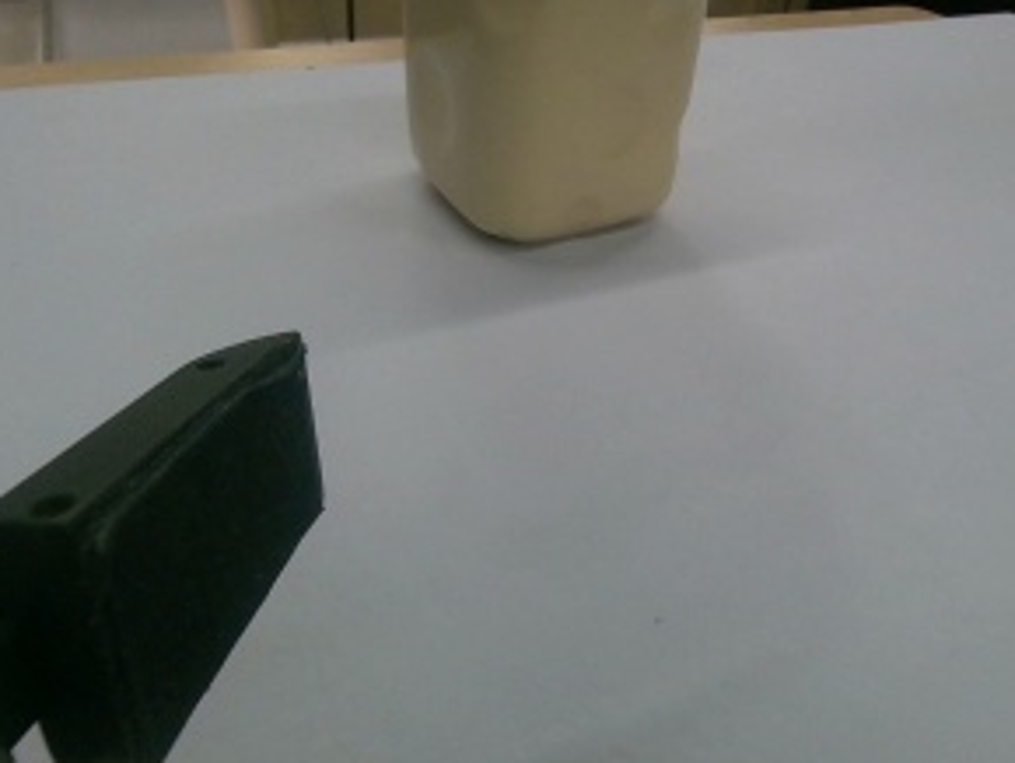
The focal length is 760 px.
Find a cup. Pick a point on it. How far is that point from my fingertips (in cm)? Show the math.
Where the fingertips would meet: at (680, 363), depth ≈ 11.2 cm
Cup: at (554, 78), depth ≈ 23.0 cm
Ahead = object depth - fingertip depth = 23.0 - 11.2 = 11.8 cm
Right of the fingertips ≈ -2.7 cm
Down from the fingertips ≈ -8.4 cm
Distance = √(ahead² + right² + down²) = √(11.8² + (-2.7)² + (-8.4)²) = 14.7 cm
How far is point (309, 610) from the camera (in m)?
0.155
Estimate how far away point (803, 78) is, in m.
0.464
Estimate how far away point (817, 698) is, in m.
0.151
